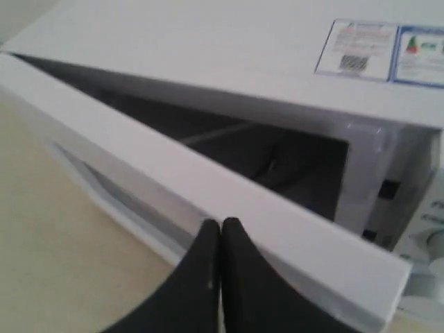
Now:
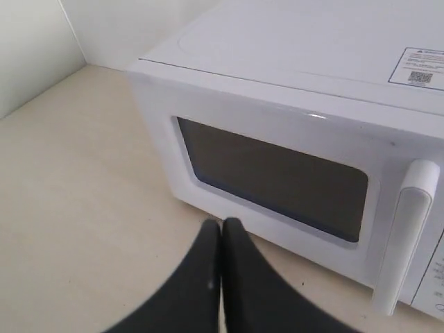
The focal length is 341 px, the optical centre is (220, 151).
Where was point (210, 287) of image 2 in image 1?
on the gripper
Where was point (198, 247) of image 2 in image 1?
on the gripper
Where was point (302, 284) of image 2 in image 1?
hidden
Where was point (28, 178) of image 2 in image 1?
out of view
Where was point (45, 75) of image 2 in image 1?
out of view
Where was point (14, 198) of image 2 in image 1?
out of view
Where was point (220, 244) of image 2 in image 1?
on the gripper
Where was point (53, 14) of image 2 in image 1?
out of view
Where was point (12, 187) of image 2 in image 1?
out of view
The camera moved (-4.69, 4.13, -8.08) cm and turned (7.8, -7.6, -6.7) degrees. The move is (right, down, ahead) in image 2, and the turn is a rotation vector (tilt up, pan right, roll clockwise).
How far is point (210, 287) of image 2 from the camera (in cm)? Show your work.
Same point in image 1: it moves with the camera, so can't triangulate
Depth ≈ 7.5 cm
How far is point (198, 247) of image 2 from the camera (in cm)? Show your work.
Same point in image 1: it moves with the camera, so can't triangulate
Depth ≈ 9.5 cm
